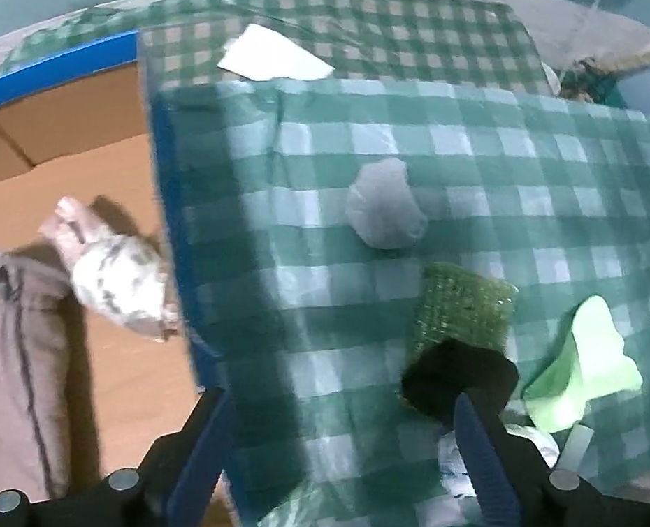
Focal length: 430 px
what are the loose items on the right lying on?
A green and white checked cover
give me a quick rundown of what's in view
A few crumpled or folded items, in white, green, black and lime, lie on a green and white checked cover. To the left is an open cardboard box with blue edging, holding a greyish fabric item and a white patterned bundle. Two dark gripper fingers reach in from the bottom.
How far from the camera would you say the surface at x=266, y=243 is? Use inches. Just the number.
11.9
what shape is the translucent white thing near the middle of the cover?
It's a rounded, crumpled lump that narrows towards the top.
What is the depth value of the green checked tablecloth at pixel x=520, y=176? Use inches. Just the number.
13.8
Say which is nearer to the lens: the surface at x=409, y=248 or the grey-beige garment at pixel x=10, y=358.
grey-beige garment at pixel x=10, y=358
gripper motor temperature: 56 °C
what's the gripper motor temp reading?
56 °C
